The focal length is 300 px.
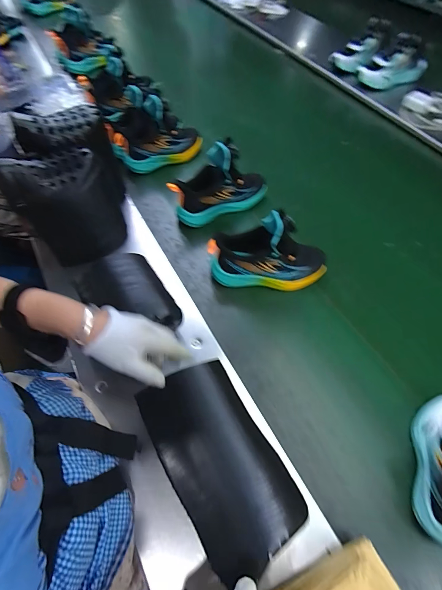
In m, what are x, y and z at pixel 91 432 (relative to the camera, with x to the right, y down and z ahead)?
(-0.158, 0.167, 0.332)

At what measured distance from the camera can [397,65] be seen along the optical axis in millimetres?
957

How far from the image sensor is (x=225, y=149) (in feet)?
2.017

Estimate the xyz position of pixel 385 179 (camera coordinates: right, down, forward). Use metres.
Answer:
(0.403, -0.277, 0.817)

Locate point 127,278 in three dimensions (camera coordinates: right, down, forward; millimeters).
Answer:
(-157, -24, 490)

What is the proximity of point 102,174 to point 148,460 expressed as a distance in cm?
48.3

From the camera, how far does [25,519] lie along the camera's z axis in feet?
0.645

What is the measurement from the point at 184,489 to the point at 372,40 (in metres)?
1.253

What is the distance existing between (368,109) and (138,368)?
1.027m

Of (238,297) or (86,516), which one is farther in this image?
(238,297)

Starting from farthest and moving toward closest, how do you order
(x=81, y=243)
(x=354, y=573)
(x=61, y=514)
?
(x=81, y=243) > (x=354, y=573) > (x=61, y=514)

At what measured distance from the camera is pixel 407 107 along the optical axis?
0.913m

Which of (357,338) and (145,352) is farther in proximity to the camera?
(357,338)

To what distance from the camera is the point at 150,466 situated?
0.415m

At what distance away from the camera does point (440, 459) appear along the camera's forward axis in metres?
0.395

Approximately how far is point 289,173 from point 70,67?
839mm

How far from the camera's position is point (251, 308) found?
0.591 meters

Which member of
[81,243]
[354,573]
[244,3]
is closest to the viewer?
[354,573]

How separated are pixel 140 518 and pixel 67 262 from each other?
18.85 inches

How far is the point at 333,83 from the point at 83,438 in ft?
3.887

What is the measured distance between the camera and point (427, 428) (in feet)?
1.434

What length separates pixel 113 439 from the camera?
36.5 centimetres

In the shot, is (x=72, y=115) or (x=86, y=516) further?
(x=72, y=115)
